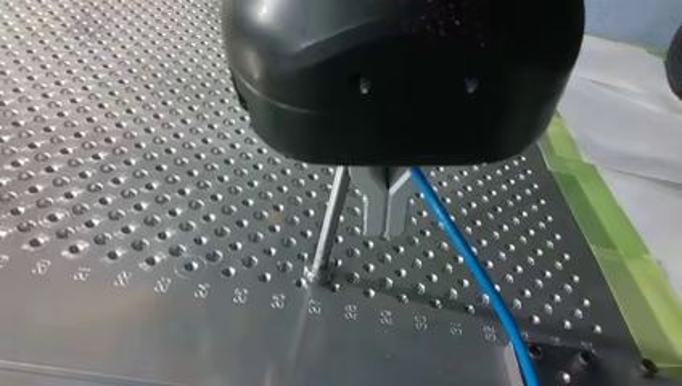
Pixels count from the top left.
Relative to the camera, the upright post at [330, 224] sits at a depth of 25 centimetres.
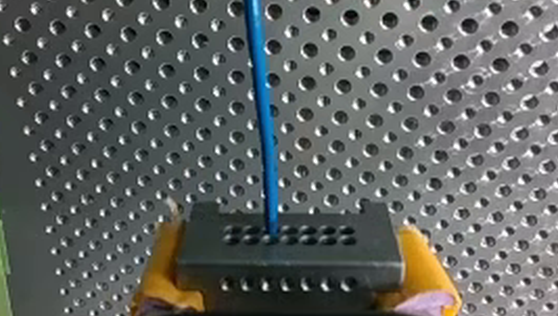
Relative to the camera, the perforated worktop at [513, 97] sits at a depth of 34 centimetres.
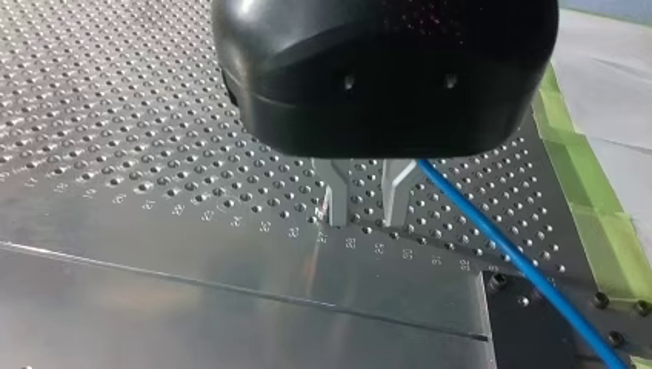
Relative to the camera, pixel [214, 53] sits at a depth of 49 centimetres.
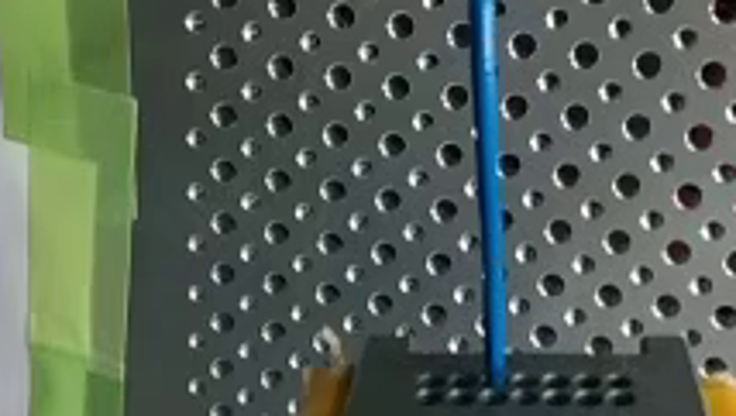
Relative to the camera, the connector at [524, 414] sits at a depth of 11 centimetres.
